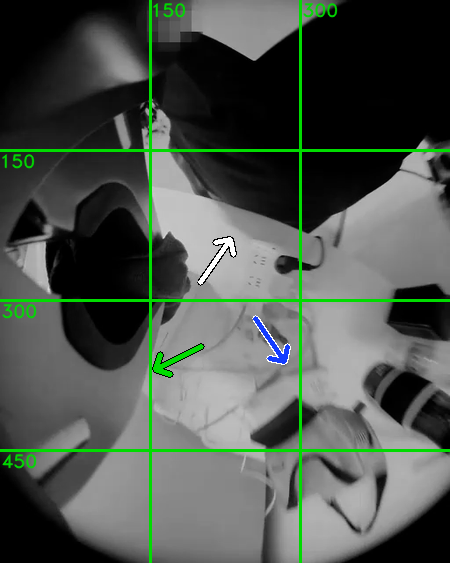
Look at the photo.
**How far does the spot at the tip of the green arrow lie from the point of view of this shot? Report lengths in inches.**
I'd say 11.6 inches.

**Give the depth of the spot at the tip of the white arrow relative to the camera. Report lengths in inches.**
Roughly 12.0 inches from the viewpoint.

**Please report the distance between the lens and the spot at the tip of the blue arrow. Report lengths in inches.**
I'd say 9.7 inches.

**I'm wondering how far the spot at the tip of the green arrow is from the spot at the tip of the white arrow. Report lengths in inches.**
approx 15.6 inches

